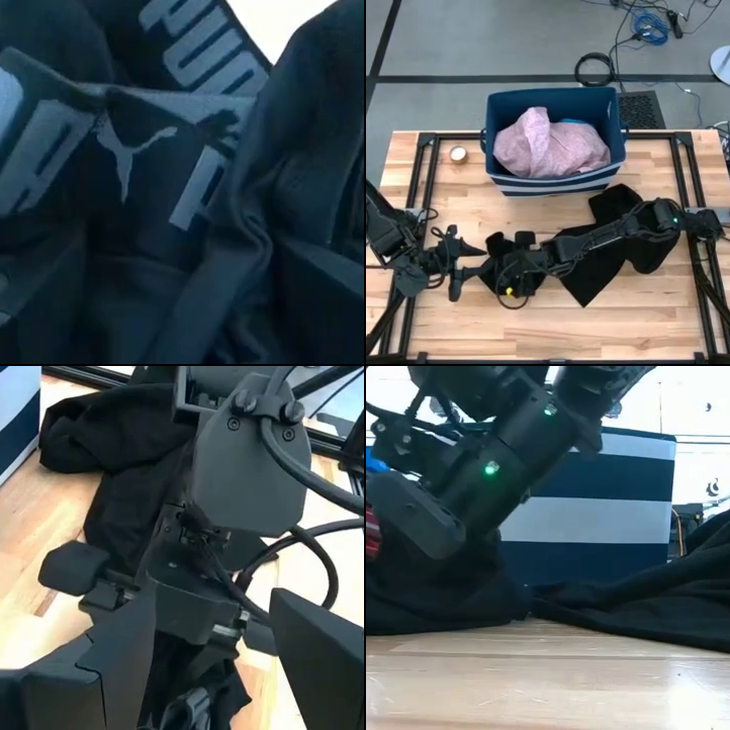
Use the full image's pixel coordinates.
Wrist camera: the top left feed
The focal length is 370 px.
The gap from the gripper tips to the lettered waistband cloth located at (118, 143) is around 0.036 m.
